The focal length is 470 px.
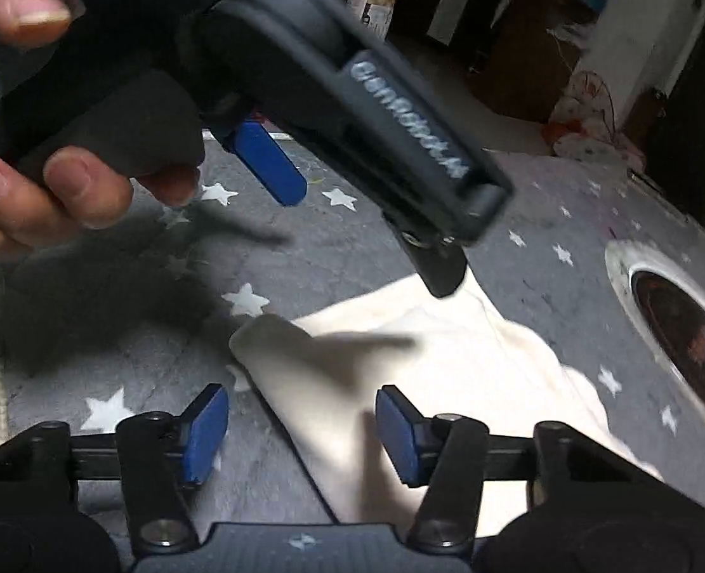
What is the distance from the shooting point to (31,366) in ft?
0.523

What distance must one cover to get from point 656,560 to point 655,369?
36.4cm

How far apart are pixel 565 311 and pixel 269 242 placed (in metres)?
0.227

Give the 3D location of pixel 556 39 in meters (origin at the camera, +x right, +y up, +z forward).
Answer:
(1.727, 2.000, 3.233)

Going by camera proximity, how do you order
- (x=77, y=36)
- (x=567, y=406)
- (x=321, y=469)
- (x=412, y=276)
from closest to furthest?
(x=77, y=36) < (x=321, y=469) < (x=567, y=406) < (x=412, y=276)

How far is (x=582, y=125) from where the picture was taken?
3376 millimetres

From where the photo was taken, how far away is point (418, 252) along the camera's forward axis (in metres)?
0.161

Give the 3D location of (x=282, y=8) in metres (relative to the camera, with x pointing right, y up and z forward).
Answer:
(-0.014, 0.060, 0.089)

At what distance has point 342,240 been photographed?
0.298 m

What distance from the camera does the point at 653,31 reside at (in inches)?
115.81

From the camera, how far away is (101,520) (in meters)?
0.130

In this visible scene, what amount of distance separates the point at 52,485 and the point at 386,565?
50 mm

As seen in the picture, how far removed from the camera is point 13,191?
0.300ft

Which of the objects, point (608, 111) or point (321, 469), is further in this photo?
point (608, 111)

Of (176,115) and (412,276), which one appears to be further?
(412,276)

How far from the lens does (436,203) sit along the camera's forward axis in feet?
0.369

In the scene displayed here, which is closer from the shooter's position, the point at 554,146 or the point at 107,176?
the point at 107,176

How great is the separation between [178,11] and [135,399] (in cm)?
14.3

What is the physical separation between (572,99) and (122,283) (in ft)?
14.024

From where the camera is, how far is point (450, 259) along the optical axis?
0.539 feet

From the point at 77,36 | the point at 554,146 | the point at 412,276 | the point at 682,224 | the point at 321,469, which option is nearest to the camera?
the point at 77,36

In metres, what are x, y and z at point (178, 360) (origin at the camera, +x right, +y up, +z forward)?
(-0.074, -0.032, 0.191)

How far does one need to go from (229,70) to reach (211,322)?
0.131 m
